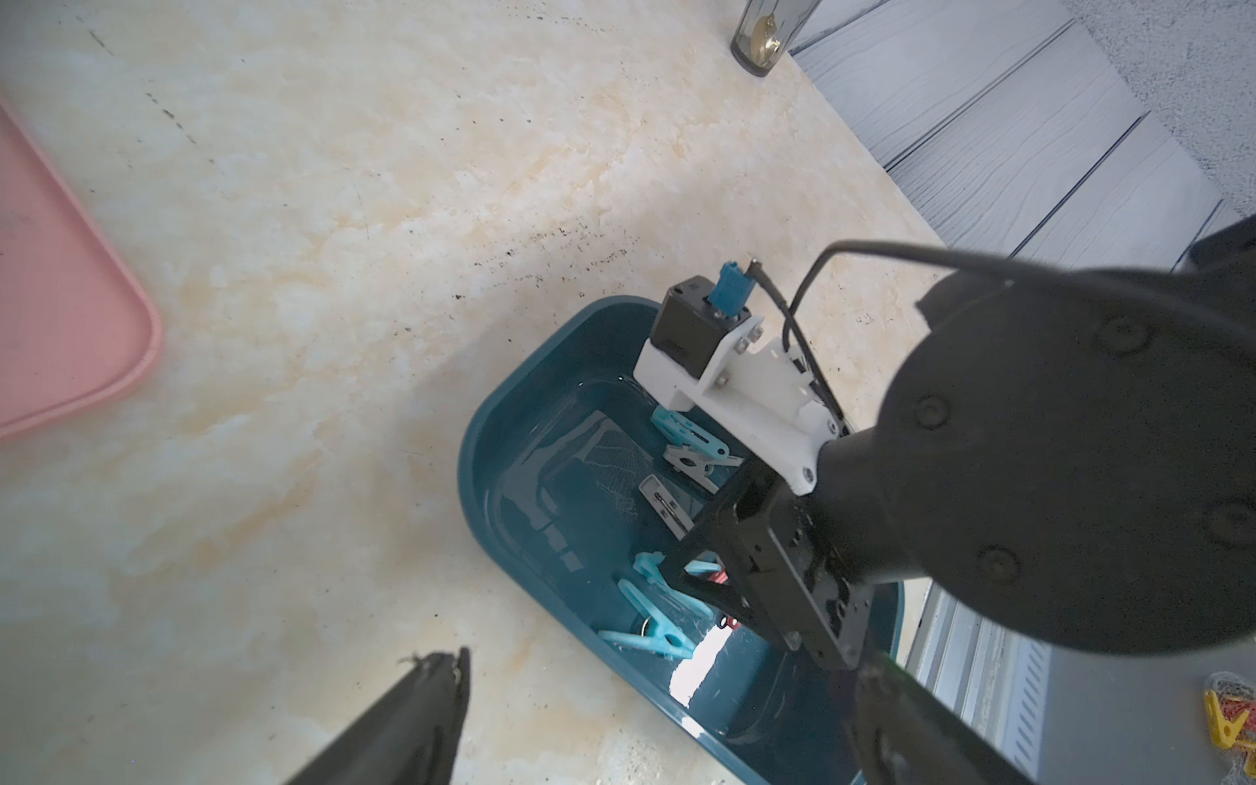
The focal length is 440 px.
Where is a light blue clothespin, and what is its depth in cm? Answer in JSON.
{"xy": [682, 439], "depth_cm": 28.7}
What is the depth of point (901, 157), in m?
0.649
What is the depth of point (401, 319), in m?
0.248
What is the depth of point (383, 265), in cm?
25.5
